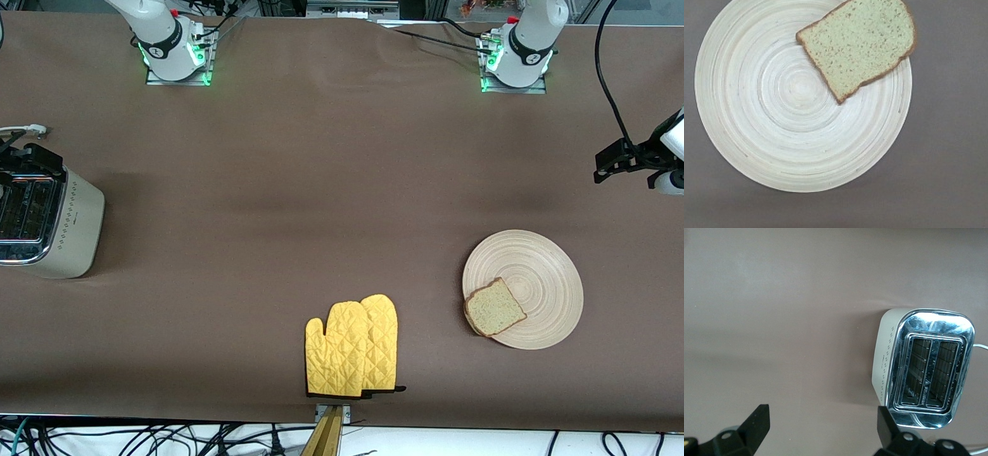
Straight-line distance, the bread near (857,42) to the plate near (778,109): 0.146 meters.
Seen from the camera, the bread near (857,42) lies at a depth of 0.514 meters.
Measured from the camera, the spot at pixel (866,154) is 0.532 meters away.
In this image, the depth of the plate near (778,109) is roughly 0.537 meters.
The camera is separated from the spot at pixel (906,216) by 0.567 meters.
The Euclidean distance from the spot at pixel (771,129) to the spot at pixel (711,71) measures 0.118 meters.
